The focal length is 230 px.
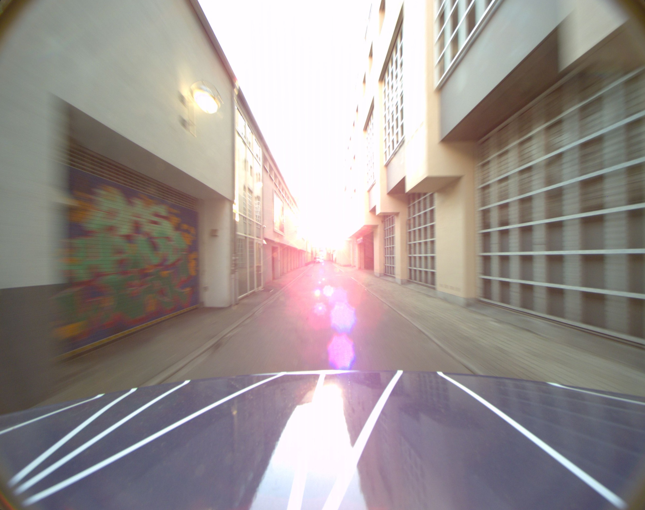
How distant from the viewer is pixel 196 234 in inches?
272

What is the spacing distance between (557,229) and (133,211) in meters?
8.13

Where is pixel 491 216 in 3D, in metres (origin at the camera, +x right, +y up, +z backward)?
(4.27, 1.05, -5.75)

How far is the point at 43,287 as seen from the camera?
8.02 feet

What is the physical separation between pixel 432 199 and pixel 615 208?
18.8ft

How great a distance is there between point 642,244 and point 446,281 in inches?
164

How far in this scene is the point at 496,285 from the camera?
5468mm

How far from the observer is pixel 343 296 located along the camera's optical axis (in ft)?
31.3

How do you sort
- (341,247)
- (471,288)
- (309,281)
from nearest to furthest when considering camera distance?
(471,288) → (309,281) → (341,247)

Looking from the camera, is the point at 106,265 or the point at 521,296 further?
the point at 521,296

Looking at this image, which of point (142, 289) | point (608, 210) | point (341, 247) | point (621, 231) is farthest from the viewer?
point (341, 247)

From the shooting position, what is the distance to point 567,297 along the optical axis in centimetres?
388

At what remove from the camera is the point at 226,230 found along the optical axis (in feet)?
23.3

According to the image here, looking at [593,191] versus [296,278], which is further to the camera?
[296,278]

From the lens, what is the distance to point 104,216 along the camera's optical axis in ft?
13.3

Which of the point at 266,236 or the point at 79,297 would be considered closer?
the point at 79,297

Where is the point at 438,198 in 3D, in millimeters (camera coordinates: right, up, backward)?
(3798, 1949, -7512)

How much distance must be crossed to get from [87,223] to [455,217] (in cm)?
822

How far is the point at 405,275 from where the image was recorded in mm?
11327

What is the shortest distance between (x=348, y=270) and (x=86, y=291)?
22968 millimetres

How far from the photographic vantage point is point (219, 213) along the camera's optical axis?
6975mm

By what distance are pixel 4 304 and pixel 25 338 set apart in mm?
399

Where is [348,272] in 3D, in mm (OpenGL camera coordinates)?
(2385, -1442, -22394)
